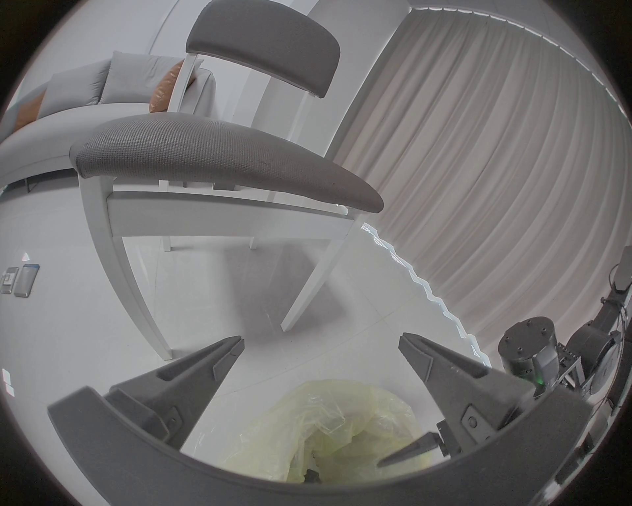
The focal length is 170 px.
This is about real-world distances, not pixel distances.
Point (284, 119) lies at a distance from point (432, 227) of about one hundred sixty-five centimetres.
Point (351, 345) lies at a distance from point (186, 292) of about fifty-six centimetres.
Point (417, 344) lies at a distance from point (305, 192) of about fifteen centimetres.
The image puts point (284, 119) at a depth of one hundred thirty-eight centimetres.
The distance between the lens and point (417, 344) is seven centimetres.
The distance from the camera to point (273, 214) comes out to nineteen centimetres.
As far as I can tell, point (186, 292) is forty-two centimetres from the camera.
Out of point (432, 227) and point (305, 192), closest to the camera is point (305, 192).
